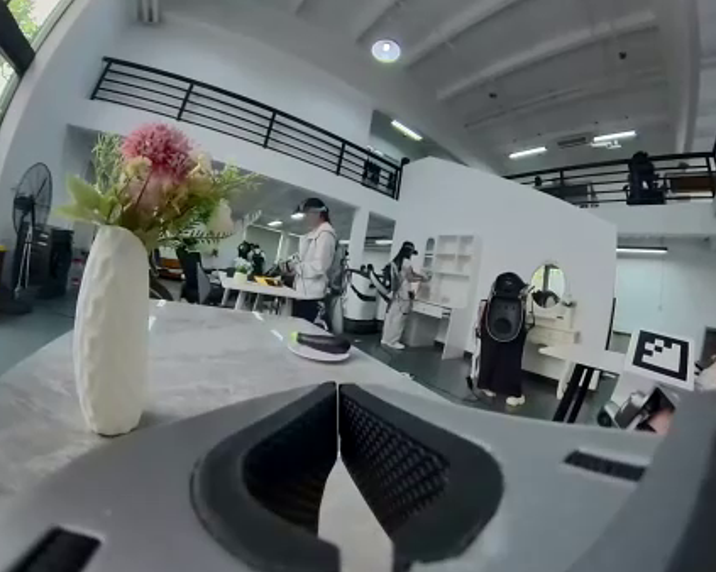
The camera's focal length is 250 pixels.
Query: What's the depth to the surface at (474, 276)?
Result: 359.3 centimeters
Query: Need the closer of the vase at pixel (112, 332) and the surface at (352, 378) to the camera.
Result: The vase at pixel (112, 332)
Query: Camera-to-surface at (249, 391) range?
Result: 34.9 centimeters
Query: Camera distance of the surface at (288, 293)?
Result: 172.5 centimeters
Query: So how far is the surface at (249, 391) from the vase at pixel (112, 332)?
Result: 22.2 centimeters
